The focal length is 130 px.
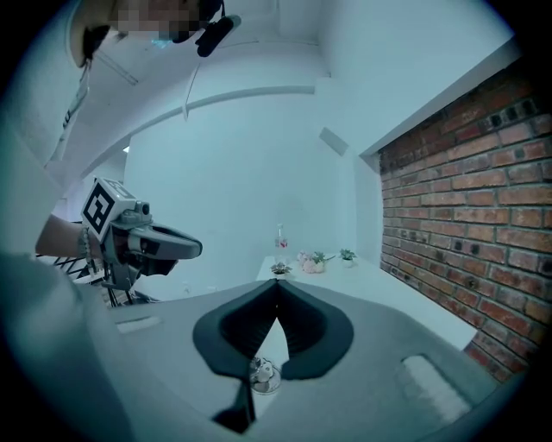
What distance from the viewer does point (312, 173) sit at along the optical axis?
903 millimetres

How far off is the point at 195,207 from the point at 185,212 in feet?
0.363

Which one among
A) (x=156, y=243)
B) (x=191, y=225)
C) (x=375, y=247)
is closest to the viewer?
(x=156, y=243)

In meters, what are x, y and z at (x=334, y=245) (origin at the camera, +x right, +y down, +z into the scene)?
(0.417, 0.213, 0.896)

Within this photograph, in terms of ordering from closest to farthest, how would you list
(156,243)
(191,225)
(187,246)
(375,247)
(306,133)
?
(156,243)
(187,246)
(375,247)
(306,133)
(191,225)

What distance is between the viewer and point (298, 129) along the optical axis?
2.949 ft

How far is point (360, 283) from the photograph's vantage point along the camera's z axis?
430 mm

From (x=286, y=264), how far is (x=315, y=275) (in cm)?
18.3

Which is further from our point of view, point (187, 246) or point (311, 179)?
point (311, 179)

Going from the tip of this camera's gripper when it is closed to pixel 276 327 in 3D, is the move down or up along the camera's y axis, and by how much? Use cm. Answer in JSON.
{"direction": "down", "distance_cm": 24.0}

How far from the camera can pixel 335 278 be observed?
0.500 m

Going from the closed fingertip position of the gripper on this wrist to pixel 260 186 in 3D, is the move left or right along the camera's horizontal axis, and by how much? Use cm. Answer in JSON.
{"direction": "left", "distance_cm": 11.2}

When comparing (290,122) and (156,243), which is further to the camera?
(290,122)

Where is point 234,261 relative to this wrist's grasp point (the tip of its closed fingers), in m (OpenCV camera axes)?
(-0.327, 0.293, 0.847)

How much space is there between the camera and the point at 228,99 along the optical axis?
36.27 inches

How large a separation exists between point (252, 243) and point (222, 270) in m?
0.350

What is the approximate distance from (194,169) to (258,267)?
0.956m

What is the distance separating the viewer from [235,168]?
0.936m

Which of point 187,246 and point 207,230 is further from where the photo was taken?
point 207,230

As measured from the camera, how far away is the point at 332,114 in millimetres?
864

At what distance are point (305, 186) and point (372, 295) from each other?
0.755m

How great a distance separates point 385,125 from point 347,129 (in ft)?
1.143

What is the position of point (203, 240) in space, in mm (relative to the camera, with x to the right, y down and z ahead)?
(-602, 195, 967)

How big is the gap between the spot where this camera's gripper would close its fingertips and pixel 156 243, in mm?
141

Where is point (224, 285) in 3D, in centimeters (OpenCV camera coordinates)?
(-43.6, 57.1, 96.5)

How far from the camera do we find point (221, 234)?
3.134 feet

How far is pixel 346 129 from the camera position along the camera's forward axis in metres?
0.741
